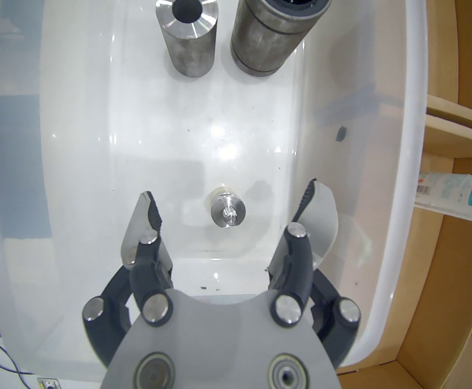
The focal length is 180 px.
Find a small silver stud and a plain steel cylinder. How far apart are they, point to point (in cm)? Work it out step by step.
Small silver stud: at (225, 213), depth: about 12.1 cm
Plain steel cylinder: at (190, 35), depth: about 10.3 cm
Gap in the image plane: about 11.2 cm
Depth gap = 12.1 - 10.3 = 1.8 cm
Distance = sqrt(gap in the image plane^2 + depth gap^2) = sqrt(11.2^2 + 1.8^2) = 11.3 cm
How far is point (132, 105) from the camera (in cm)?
15.1
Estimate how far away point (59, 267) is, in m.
0.163
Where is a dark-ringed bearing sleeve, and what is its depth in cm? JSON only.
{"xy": [274, 37], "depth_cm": 10.5}
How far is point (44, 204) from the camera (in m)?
0.152
